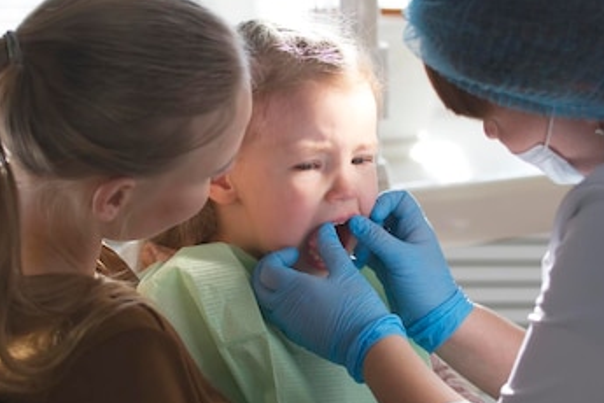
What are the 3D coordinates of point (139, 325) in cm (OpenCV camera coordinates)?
(-14, 11, 129)

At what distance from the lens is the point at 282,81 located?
1622mm

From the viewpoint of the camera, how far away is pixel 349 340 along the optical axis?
1.47m

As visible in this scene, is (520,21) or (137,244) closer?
(520,21)

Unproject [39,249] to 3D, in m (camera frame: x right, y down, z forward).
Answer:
(-0.24, 0.04, 1.39)

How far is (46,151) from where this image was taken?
1322 millimetres

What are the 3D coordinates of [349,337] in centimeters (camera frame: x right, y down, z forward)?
(5, 13, 146)

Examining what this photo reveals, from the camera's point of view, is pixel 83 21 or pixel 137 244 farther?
pixel 137 244

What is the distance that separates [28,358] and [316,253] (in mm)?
424

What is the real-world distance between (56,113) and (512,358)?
0.65 metres

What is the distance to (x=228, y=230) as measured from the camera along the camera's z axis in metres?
1.69

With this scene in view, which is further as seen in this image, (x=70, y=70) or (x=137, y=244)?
(x=137, y=244)

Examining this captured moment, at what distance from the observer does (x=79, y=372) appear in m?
1.29

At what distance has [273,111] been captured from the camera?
1.62m

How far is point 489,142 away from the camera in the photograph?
337cm

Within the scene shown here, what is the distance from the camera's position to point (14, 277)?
4.38ft

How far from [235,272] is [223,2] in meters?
1.71

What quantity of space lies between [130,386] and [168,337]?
0.06m

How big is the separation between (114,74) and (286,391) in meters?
0.43

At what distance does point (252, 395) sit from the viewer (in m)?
1.58
